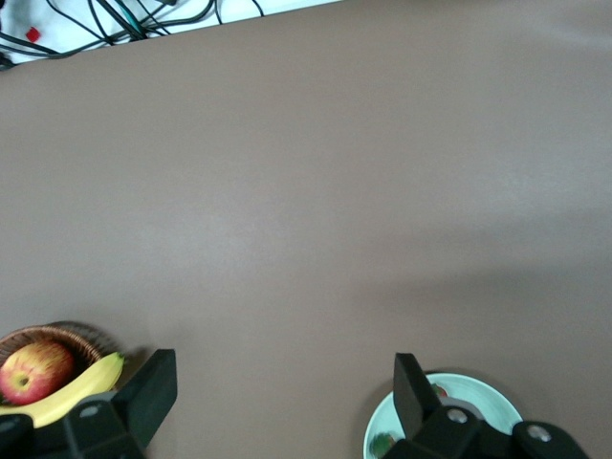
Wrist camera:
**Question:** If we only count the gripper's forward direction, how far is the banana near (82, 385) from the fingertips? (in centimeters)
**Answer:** 26.1 cm.

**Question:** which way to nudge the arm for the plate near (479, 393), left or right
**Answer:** Right.

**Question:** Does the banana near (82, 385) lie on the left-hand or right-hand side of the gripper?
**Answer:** Left.

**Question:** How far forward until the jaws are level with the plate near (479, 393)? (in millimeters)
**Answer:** 276 mm.

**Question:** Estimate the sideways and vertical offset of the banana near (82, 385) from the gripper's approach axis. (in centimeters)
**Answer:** Left 25.9 cm, down 14.2 cm.

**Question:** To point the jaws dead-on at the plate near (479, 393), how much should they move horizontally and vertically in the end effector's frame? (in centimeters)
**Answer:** Right 22.0 cm, down 16.0 cm.

